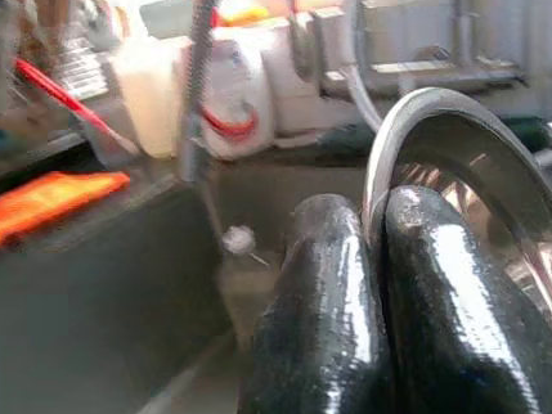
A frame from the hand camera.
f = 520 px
Operator: Find the depth of the spot at (43, 287). Tell me briefly.
Robot: Maybe 47.7cm.
Operator: Say the depth of the spot at (395, 194). Answer in a sentence.
Robot: The spot at (395, 194) sits about 9.4cm away.
Operator: Is the camera closer to the spot at (23, 408) than to the spot at (478, 27)? Return a boolean.
Robot: false
Operator: How far is the spot at (142, 72) from me, looking through this camera? Answer in a sentence.
Robot: I'd estimate 63.3cm.
Operator: I want to know how far the spot at (461, 37) is from the camera. Answer in a sentence.
Robot: It's 40.0cm away.
Operator: I need the actual distance from the spot at (478, 27) to the spot at (43, 287), not the on-screen one. Answer in a sentence.
Robot: I'd say 43.4cm.
Operator: Could you estimate how far the spot at (466, 14) is from the camera? Answer in a sentence.
Robot: I'd say 39.0cm.
Operator: distance from the spot at (466, 14) to the spot at (142, 72)? Tell me briefly.
Robot: About 39.1cm, straight-line.
